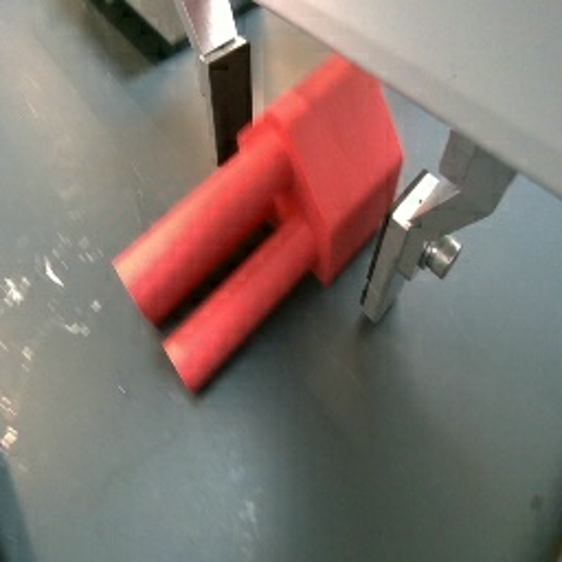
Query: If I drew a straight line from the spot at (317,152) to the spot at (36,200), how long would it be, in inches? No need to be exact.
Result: Roughly 5 inches in a straight line.
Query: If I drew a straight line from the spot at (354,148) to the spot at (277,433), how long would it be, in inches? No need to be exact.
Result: Roughly 3 inches in a straight line.
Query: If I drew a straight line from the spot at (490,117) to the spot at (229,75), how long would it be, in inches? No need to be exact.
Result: Roughly 4 inches in a straight line.
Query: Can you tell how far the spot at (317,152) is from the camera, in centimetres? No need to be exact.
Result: 11 centimetres.
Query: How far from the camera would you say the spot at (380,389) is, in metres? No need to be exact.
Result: It's about 0.12 metres away.
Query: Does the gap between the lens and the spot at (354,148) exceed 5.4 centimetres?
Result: yes
